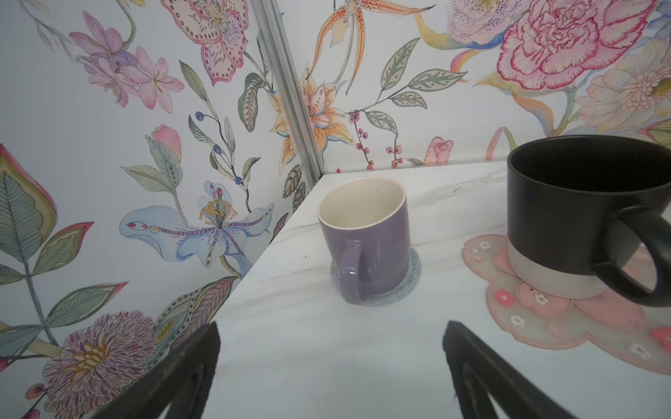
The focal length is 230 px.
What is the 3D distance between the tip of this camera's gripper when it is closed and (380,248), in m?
0.114

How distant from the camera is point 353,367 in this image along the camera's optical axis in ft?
0.637

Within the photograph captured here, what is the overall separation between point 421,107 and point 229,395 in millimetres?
473

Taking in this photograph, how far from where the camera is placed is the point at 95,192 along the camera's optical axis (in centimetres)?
23.3

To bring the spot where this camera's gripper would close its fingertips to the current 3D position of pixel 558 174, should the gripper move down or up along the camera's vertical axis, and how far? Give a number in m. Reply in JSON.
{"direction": "up", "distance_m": 0.075}

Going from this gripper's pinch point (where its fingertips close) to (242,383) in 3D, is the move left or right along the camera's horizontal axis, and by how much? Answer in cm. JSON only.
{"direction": "left", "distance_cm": 8.0}

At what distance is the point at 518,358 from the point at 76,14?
46.8 cm

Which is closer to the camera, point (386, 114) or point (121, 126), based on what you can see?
point (121, 126)

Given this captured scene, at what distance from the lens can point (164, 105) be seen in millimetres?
291

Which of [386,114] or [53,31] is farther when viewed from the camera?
[386,114]

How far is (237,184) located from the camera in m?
0.390

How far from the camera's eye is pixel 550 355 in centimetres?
16.7

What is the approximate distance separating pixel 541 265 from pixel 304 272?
0.768ft

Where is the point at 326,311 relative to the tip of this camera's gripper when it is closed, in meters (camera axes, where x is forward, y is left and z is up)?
(0.150, 0.007, -0.054)

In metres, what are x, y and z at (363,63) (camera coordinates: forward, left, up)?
(0.434, -0.058, 0.244)

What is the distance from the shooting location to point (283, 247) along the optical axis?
1.162ft

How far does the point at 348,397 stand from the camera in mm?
179

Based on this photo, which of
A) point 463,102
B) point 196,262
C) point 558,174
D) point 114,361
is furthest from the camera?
point 463,102

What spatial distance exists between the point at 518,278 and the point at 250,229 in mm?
373

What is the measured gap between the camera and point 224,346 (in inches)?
9.55

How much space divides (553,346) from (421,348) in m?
0.092

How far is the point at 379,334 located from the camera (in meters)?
0.210

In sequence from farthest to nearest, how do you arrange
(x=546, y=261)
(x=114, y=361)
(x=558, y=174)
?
(x=114, y=361)
(x=558, y=174)
(x=546, y=261)

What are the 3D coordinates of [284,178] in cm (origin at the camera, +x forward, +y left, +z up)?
(50.2, 10.2, 5.1)

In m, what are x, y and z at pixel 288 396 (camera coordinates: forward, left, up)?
(0.190, 0.036, -0.146)

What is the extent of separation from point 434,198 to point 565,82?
251 mm
